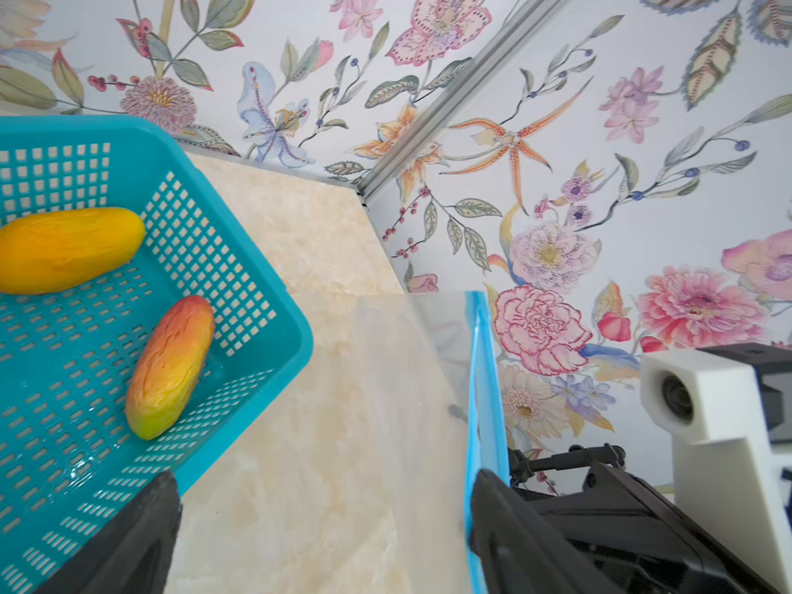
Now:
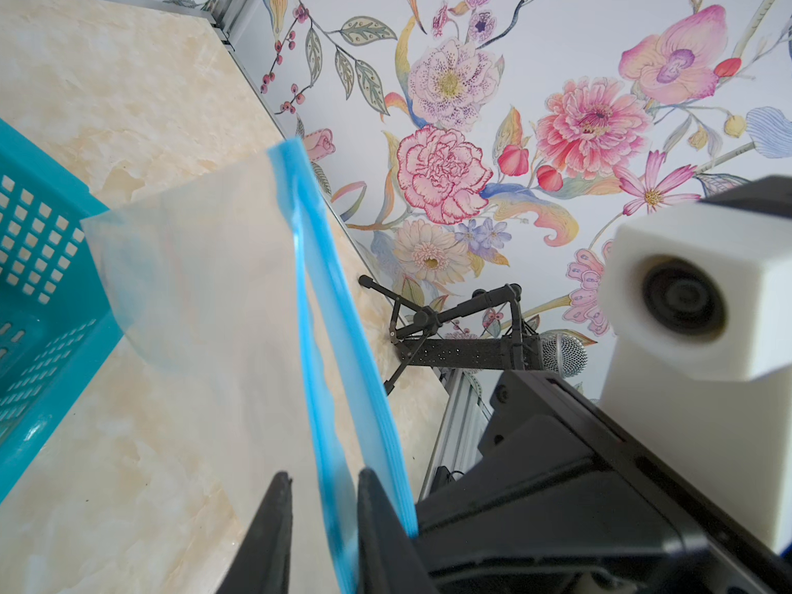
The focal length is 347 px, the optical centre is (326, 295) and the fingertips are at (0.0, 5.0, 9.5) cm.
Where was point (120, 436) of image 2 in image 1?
[247, 471]
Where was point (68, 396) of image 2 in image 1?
[249, 417]
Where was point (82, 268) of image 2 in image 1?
[265, 336]
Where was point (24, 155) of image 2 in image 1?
[260, 263]
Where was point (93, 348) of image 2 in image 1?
[273, 386]
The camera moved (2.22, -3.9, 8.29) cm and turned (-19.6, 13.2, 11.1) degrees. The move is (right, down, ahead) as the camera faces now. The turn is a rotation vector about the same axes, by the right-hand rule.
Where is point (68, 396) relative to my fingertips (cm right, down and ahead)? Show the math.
Match in image 1: (249, 417)
Lens distortion: small
Without the rotation = (249, 417) rotated by (19.6, -13.2, -11.1) degrees = (182, 318)
Parallax in x = 182 − 68 = 114 px
Pixels from centre = 182 − 326 = -144 px
Depth = (focal length × move right − pixels from centre × move ahead) ÷ parallax = (347 × 2.22 − (-144) × 8.29) ÷ 114 = (770.34 − (-1193.76)) ÷ 114 = 1964.1 ÷ 114 = 17.2 cm
Right of the camera ≈ -12.8 cm
Down from the camera ≈ 4.7 cm
Offset = (right, down, depth) − fingertips = (-12.8, 4.7, 17.2) − (0.0, 5.0, 9.5) = (-12.8, -0.3, 7.7) cm
Would the fingertips close on that exact spot? no
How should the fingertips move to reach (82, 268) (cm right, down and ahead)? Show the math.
Match in image 1: (265, 336)
Lens distortion: small
Without the rotation = (265, 336) rotated by (19.6, -13.2, -11.1) degrees = (174, 235)
Parallax in x = 174 − 82 = 92 px
Pixels from centre = 174 − 326 = -152 px
Depth = (focal length × move right − pixels from centre × move ahead) ÷ parallax = (347 × 2.22 − (-152) × 8.29) ÷ 92 = (770.34 − (-1260.08)) ÷ 92 = 2030.42 ÷ 92 = 22.1 cm
Right of the camera = (x − centre x) × depth ÷ focal length = (82 − 326) × 22.1 ÷ 347 = -15.5 cm
Down from the camera = (y − centre y) × depth ÷ focal length = (268 − 295) × 22.1 ÷ 347 = -1.7 cm
Offset = (right, down, depth) − fingertips = (-15.5, -1.7, 22.1) − (0.0, 5.0, 9.5) = (-15.5, -6.7, 12.6) cm
Would the fingertips close on that exact spot? no
